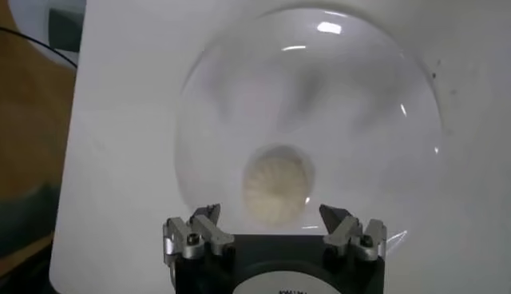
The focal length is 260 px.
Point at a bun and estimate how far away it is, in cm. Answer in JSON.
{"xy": [275, 188], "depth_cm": 32.2}
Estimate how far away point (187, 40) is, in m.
0.328
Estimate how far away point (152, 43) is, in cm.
33.0
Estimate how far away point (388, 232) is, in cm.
33.2
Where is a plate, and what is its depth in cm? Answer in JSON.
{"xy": [351, 120], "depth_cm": 32.1}
